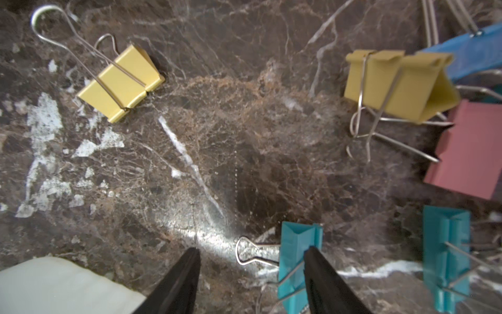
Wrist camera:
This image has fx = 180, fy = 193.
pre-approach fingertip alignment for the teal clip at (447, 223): right 11.2 cm / up 1.2 cm
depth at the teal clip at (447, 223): 10.0 cm
